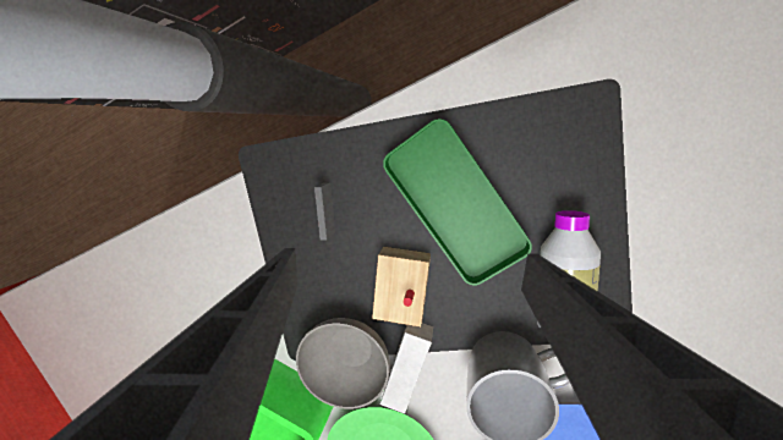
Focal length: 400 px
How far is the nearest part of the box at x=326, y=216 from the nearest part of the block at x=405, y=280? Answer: 0.057 metres
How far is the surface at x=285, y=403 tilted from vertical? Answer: 0°
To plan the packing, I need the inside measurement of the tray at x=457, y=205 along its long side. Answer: 0.163 metres
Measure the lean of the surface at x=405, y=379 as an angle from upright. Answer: 90°
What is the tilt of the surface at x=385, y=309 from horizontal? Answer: 0°
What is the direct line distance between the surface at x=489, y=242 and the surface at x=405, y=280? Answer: 0.099 metres
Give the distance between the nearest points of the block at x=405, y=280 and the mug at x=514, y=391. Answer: 0.065 metres
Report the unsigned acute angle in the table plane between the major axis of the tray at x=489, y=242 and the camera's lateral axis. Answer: 54°
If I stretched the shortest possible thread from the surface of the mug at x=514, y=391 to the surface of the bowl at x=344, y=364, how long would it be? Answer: 0.084 metres
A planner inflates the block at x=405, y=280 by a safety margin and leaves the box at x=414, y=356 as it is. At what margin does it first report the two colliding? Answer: 0.008 metres
